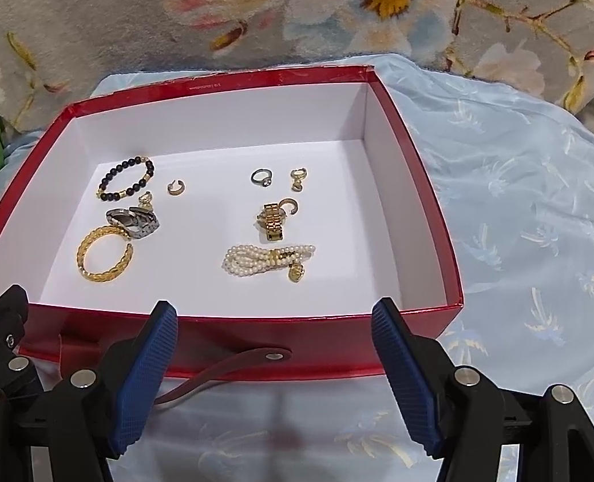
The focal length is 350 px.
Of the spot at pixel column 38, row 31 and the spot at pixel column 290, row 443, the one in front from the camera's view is the spot at pixel column 290, row 443.
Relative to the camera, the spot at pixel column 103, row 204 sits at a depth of 331mm.
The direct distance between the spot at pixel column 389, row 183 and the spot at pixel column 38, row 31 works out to 457mm.
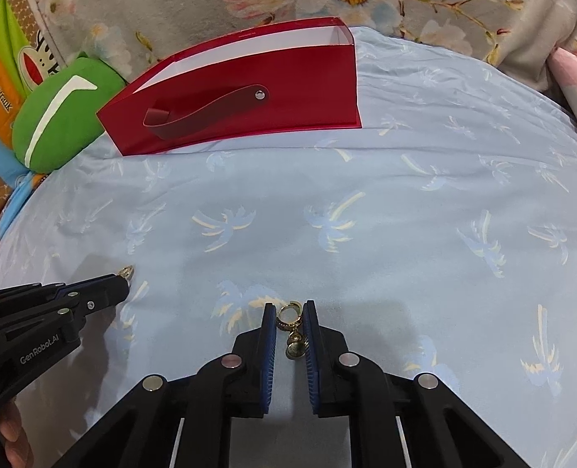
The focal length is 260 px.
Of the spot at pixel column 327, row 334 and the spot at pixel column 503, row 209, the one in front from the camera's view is the spot at pixel column 327, row 334.
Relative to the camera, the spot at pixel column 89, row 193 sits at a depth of 275mm.
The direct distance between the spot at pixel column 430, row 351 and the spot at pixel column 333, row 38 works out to 472mm.
